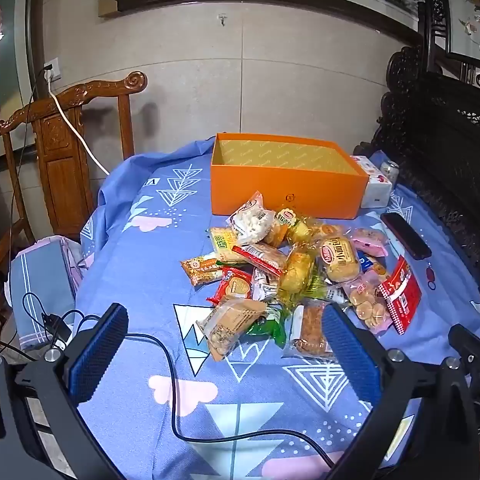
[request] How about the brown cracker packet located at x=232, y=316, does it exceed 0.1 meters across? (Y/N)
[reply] N
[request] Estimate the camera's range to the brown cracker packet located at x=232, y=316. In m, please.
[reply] The depth is 0.273 meters.
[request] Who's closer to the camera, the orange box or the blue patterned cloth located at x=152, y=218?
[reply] That would be the orange box.
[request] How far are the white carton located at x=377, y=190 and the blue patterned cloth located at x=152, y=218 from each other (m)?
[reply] Around 0.547 meters.
